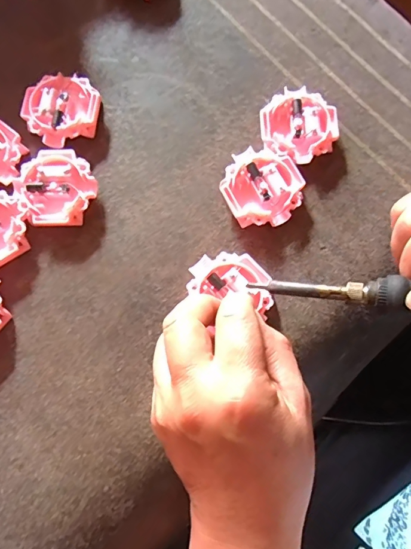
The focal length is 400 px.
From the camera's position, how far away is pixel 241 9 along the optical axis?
1.028 feet

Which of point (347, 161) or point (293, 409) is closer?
point (293, 409)

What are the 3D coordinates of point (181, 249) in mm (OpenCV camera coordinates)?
(-16, -17, 271)

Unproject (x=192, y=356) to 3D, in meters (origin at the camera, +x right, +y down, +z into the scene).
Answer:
(-0.007, 0.040, 0.197)

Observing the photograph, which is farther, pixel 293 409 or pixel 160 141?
pixel 160 141

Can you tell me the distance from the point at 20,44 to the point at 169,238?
20.0 centimetres

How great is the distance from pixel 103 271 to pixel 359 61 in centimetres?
24.7

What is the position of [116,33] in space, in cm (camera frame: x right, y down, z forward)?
(-6.9, -18.7, 31.0)

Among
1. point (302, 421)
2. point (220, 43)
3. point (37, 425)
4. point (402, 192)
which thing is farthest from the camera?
point (220, 43)

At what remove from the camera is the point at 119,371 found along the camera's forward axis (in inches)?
9.98

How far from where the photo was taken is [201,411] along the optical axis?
0.18 metres

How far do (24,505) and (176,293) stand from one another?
0.15m

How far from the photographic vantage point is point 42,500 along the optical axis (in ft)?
0.78

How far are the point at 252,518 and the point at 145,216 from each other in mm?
189

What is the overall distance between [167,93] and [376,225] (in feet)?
0.58

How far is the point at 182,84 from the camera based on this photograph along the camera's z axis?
0.30 meters

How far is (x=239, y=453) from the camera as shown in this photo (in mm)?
183

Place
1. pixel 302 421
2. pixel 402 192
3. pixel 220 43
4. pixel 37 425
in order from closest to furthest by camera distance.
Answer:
pixel 302 421
pixel 37 425
pixel 402 192
pixel 220 43

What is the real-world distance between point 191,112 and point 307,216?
0.377ft

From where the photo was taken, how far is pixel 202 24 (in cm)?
31.2

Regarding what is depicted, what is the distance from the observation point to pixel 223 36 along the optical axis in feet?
1.01

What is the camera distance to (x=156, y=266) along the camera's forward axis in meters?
0.27

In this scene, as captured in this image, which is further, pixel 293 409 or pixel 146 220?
pixel 146 220
